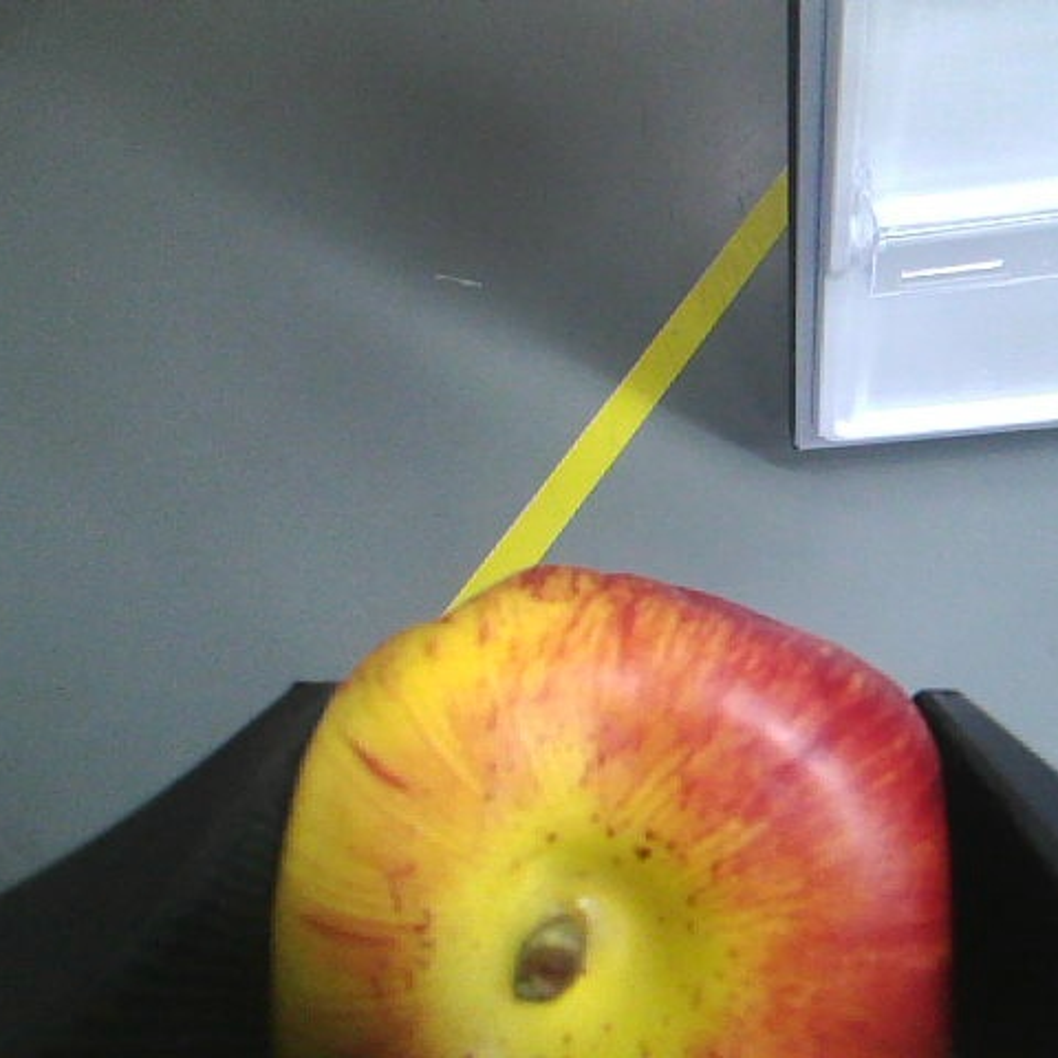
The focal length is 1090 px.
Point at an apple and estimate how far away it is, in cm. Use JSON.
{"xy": [618, 816], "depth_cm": 9.6}
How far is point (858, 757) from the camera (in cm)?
10.0
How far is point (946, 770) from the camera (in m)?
0.10
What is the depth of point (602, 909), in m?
0.10
